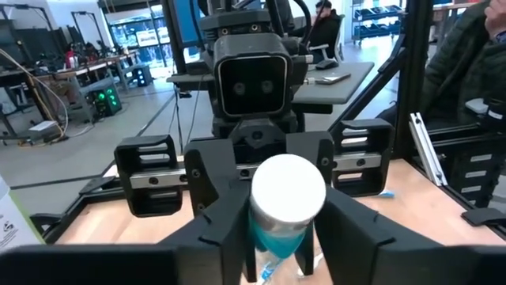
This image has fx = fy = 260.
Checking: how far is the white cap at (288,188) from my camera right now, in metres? That's 0.077 m.
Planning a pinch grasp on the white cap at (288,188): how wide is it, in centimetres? Roughly 2.2 cm.
